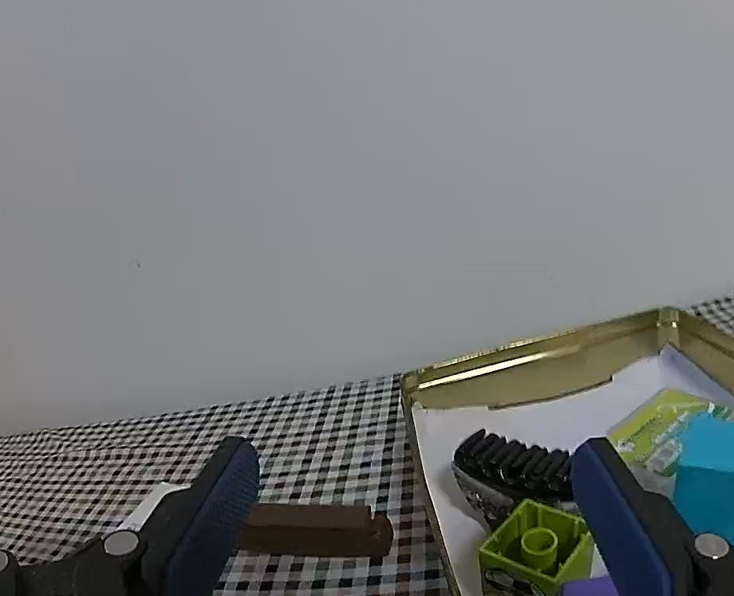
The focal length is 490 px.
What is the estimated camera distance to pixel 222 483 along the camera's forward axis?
90mm

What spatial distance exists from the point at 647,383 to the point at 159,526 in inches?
10.99

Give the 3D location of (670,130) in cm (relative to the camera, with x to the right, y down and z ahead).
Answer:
(23.5, -13.4, 31.7)

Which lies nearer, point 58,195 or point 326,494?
point 326,494

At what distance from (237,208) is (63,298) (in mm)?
200

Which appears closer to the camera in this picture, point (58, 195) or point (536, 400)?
point (536, 400)

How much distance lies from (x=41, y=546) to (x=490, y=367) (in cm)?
32.6

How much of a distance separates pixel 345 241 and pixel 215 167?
0.378ft

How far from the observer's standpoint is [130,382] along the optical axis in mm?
415

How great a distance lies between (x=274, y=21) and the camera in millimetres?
311

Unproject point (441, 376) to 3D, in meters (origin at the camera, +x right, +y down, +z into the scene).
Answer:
(0.044, 0.047, 0.290)

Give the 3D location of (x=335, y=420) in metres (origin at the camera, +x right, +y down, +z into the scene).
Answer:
(-0.023, 0.087, 0.343)

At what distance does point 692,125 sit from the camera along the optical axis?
31.2 cm

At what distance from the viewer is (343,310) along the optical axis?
0.38m

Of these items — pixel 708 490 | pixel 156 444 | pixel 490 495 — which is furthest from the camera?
pixel 156 444

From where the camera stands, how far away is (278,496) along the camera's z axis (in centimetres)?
27.0

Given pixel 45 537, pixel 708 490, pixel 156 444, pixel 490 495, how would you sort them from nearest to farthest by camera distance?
pixel 708 490
pixel 490 495
pixel 45 537
pixel 156 444

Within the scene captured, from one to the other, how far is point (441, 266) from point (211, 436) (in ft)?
0.72

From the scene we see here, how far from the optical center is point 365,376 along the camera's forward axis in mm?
396

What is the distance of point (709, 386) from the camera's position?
0.763 feet

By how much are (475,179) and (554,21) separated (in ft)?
0.45

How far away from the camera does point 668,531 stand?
67 millimetres
